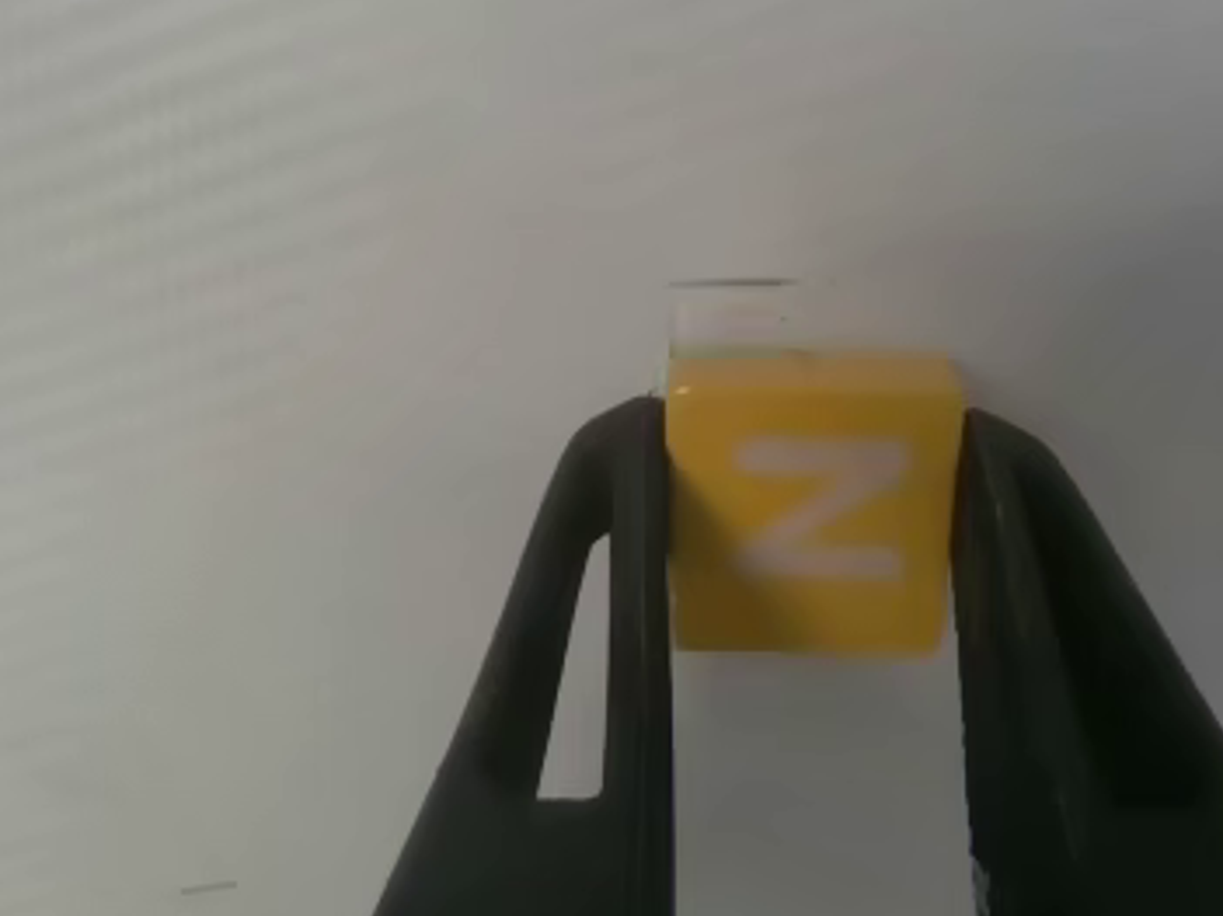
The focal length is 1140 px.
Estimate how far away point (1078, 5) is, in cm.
11.5
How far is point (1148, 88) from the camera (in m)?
0.12
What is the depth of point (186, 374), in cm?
13.0
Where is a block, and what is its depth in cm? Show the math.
Position in the image: (813, 437)
Edge pixels: (815, 353), (815, 653)
Apparent span = 653 - 353 = 300 px
Real span ~ 3.2 cm
Depth = focal length * real span / apparent span = 1140 * 3.2 / 300 = 12.2 cm
